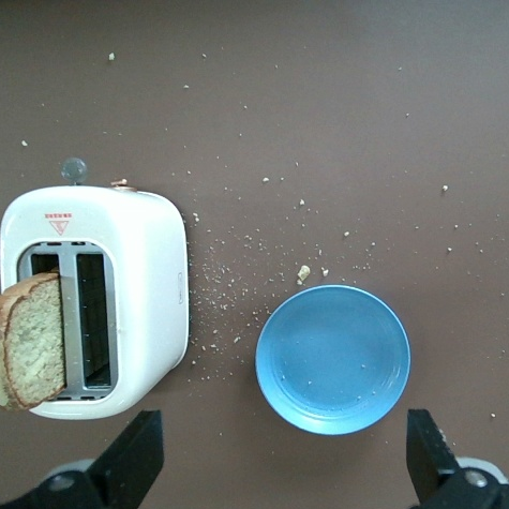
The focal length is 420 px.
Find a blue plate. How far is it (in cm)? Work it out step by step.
Position in the image: (334, 359)
Edges: (255, 360), (410, 360)
Size in pixels = 410 - 255 = 155 px
Actual size ≈ 19.8 cm
Depth = focal length * actual size / size in pixels = 420 * 19.8 / 155 = 53.7 cm
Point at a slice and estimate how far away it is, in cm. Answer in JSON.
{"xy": [25, 338], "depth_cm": 33.9}
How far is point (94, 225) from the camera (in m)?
0.370
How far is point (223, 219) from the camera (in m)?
0.532
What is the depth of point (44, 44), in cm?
50.6
